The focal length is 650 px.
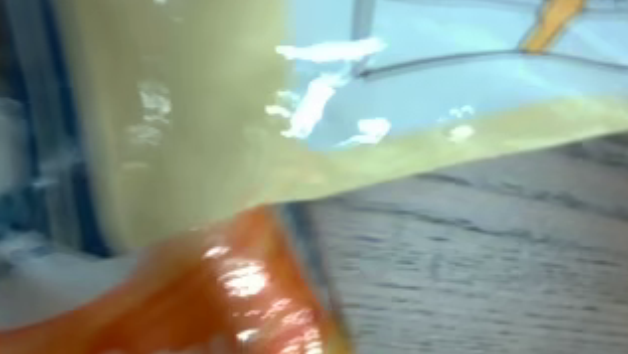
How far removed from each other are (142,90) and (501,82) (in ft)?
0.149

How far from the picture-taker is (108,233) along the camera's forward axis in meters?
0.077

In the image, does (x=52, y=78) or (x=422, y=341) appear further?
(x=422, y=341)

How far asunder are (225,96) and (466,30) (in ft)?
0.098

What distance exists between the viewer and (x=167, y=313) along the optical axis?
0.088m

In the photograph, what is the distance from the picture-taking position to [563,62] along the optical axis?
0.086 meters

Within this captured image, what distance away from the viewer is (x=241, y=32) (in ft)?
0.230

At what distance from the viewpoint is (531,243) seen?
12.4 centimetres

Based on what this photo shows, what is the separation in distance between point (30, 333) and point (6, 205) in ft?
0.061

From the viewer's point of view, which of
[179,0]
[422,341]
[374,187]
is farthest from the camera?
[422,341]

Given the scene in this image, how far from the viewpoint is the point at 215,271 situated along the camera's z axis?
0.089 m

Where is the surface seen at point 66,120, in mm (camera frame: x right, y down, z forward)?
(-28, -6, 70)

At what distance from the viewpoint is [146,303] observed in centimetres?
8.5

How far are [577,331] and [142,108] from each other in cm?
11.1

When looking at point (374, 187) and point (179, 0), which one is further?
point (374, 187)

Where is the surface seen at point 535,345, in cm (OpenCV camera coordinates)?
(4.8, 3.7, 14.2)

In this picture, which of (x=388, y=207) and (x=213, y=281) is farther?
(x=388, y=207)

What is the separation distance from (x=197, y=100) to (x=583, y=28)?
4.9 cm

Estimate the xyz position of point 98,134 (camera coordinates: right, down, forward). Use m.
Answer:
(-0.024, -0.005, 0.071)

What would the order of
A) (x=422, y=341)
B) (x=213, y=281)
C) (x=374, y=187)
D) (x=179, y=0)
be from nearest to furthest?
(x=179, y=0)
(x=213, y=281)
(x=374, y=187)
(x=422, y=341)

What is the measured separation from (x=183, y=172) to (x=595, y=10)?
0.178ft

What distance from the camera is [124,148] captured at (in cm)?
7.2

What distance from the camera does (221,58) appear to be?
0.071 m
